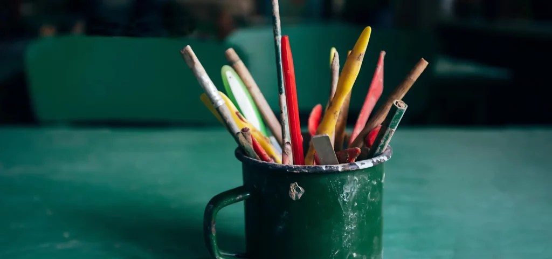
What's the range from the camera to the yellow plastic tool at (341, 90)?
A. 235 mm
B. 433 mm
B. 433 mm
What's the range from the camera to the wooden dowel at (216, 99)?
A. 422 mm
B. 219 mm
A. 422 mm
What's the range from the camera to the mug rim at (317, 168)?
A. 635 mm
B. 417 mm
B. 417 mm
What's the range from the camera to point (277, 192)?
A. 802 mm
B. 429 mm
B. 429 mm
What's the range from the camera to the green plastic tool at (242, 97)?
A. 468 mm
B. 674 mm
A. 468 mm
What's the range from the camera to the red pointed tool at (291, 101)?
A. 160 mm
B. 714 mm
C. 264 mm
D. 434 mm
D. 434 mm
